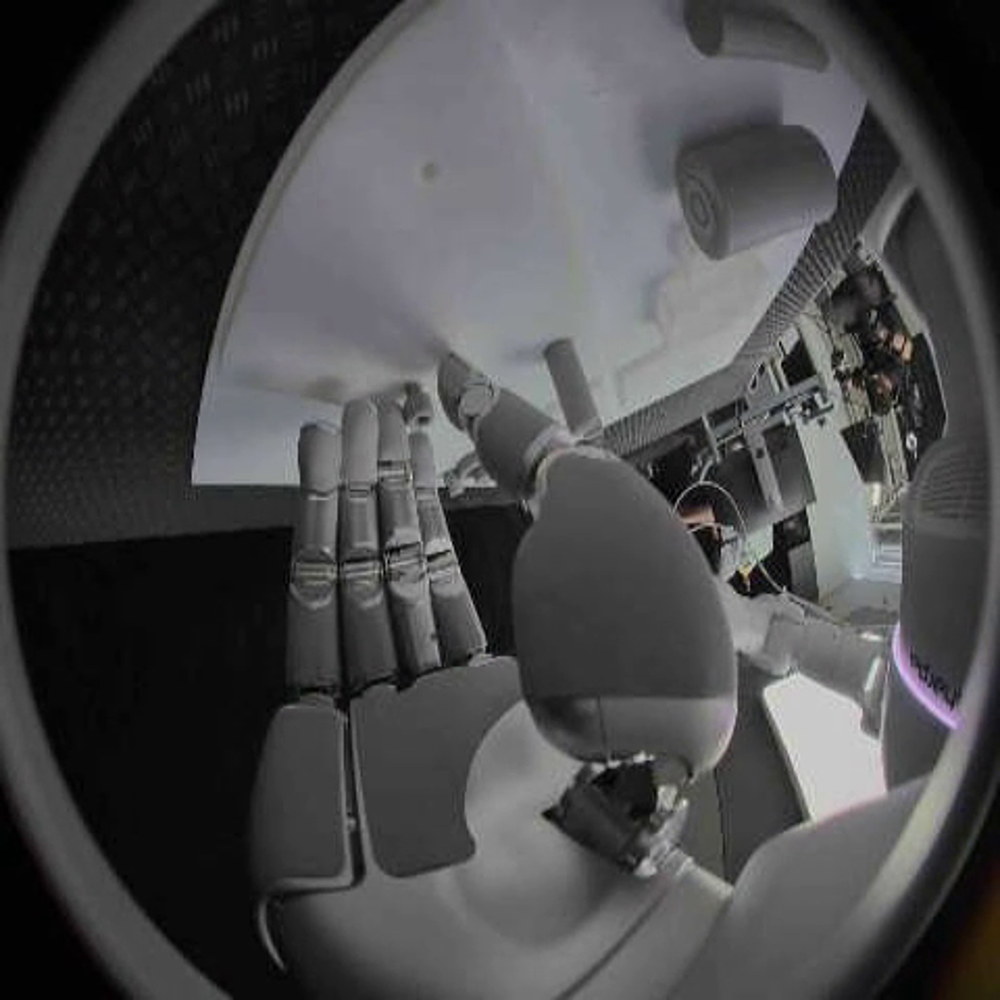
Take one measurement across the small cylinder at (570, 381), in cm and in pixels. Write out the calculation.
Actual size ~ 4.1 cm
Edges: (556, 340), (588, 435)
Size in pixels = sqrt((588 - 556)**2 + (435 - 340)**2) = 100 px
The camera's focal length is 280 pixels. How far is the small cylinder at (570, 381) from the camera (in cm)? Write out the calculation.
Distance from the camera = focal length * actual size / size in pixels = 280 * 4.1 / 100 = 11.5 cm
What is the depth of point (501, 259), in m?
0.079
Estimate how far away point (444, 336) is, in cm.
10.3
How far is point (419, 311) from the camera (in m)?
0.087
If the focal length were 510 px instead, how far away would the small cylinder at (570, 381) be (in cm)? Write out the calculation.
Distance from the camera = focal length * actual size / size in pixels = 510 * 4.1 / 100 = 20.9 cm
